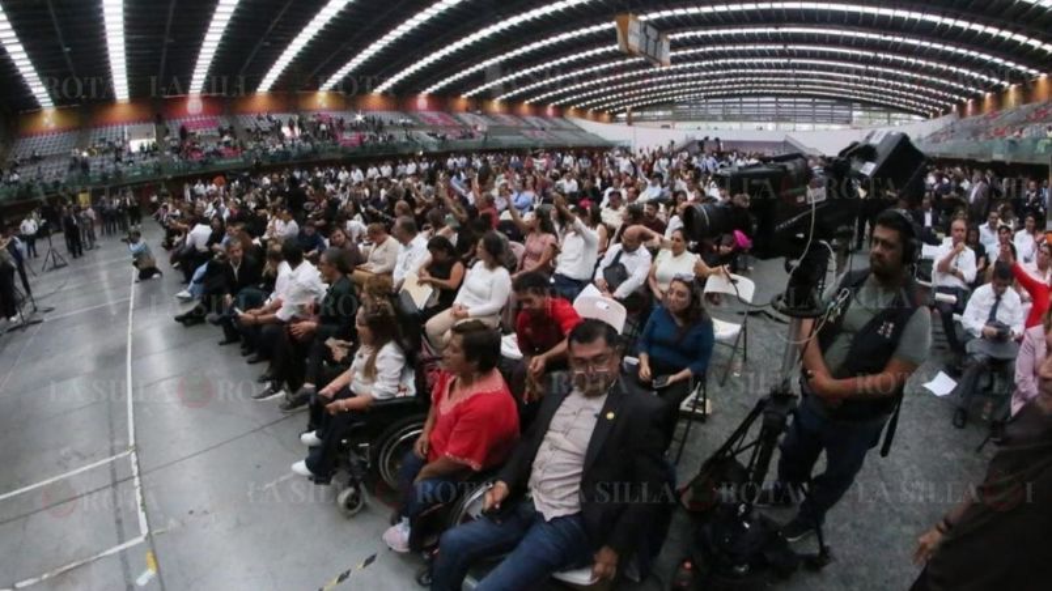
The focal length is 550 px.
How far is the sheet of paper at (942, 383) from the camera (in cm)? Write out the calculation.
Edge pixels: (932, 378), (951, 393)
Real span ≈ 18.0 cm
Apparent span = √((951 - 932)² + (393 - 378)²) = 24 px
Depth = focal length × real span / apparent span = 550 × 18.0 / 24 = 412.5 cm
